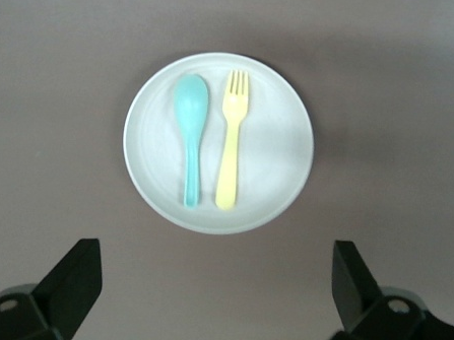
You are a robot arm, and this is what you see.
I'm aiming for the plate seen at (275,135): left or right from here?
right

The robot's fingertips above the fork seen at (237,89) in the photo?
no

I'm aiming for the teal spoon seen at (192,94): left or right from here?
left

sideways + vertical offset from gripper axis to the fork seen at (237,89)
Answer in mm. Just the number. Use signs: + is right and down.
(+5, -69)

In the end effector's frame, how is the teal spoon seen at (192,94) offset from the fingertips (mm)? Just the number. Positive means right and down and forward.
(-40, -64, +238)

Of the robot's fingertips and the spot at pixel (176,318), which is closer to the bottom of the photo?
the spot at pixel (176,318)

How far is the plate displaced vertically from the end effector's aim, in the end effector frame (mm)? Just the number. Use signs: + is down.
-20

